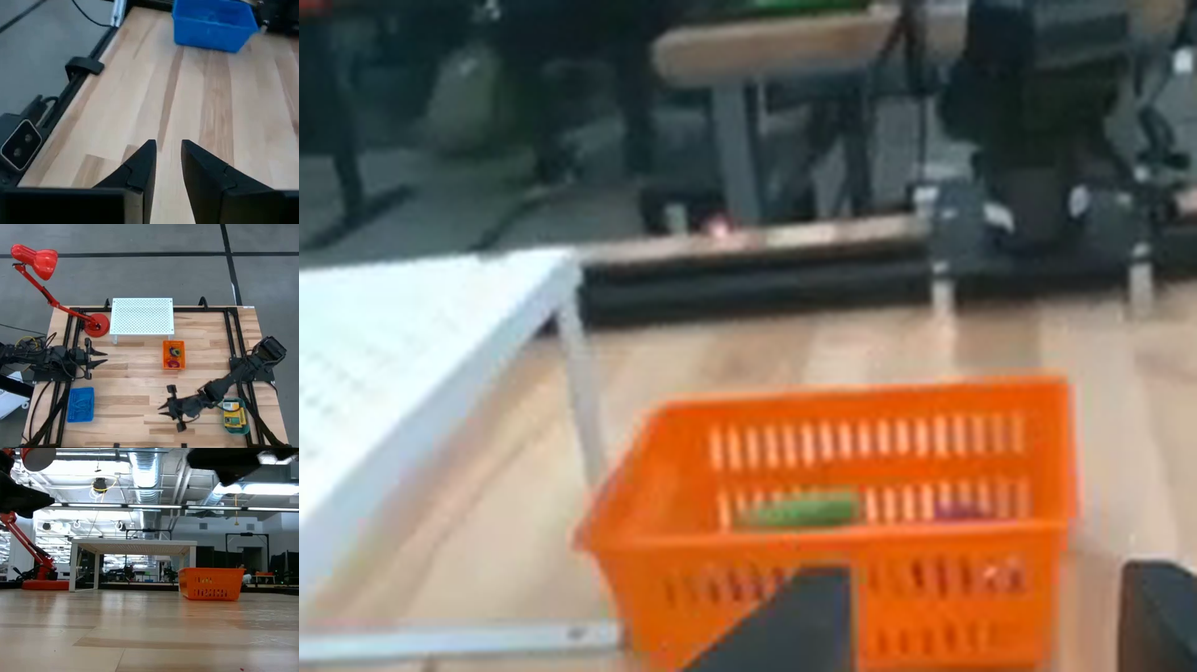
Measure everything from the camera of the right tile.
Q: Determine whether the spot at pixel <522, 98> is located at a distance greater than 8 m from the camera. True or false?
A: False
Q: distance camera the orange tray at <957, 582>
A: Approx. 0.40 m
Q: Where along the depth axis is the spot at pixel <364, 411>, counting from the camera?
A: Approx. 0.33 m
